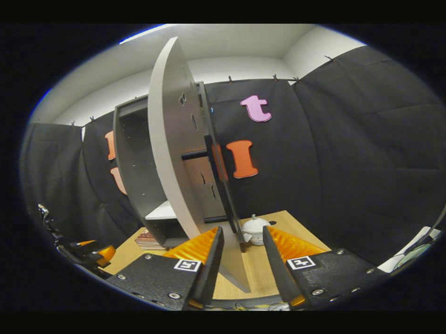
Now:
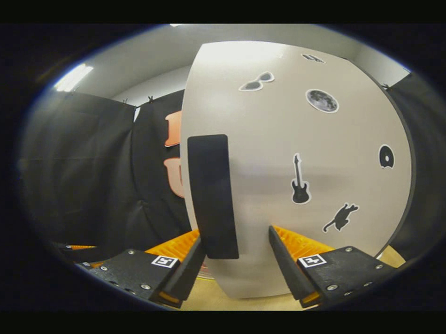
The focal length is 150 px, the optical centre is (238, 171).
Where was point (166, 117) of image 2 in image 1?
[106, 136]
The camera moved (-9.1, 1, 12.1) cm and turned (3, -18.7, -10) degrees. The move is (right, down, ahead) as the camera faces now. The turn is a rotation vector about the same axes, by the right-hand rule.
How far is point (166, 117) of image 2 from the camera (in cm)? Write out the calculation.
In image 1: (106, 136)
Lens distortion: too large to triangulate
Estimated depth ≈ 58.9 cm
